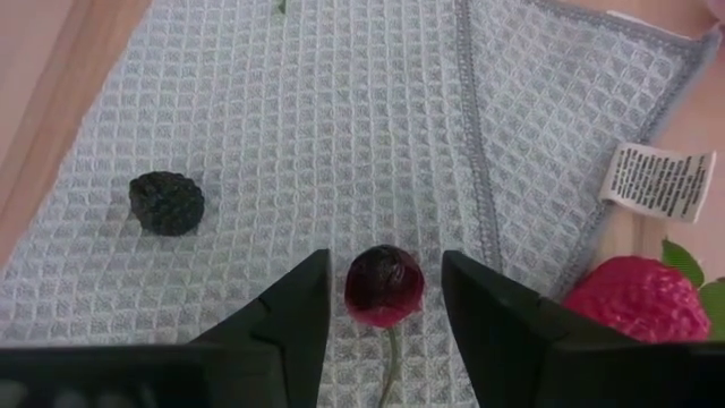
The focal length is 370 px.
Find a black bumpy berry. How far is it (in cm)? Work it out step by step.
Pixel: (167, 203)
Edge pixels: (167, 171), (167, 236)
Size in pixels = 236 − 171 = 65 px
Physical size ≈ 2.2 cm
Distance from the camera = focal length × physical size / size in pixels = 370 × 2.2 / 65 = 12.5 cm
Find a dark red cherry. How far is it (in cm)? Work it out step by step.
Pixel: (385, 285)
Edge pixels: (377, 326), (391, 246)
Size in pixels = √((391 − 377)² + (326 − 246)²) = 81 px
Physical size ≈ 2.3 cm
Distance from the camera = focal length × physical size / size in pixels = 370 × 2.3 / 81 = 10.5 cm
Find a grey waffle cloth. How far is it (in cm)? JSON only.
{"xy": [339, 135], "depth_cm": 14.0}
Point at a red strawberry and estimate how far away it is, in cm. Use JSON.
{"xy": [641, 299], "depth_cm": 9.8}
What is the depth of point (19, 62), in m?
0.168
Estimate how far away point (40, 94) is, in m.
0.163
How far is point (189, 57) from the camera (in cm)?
15.3
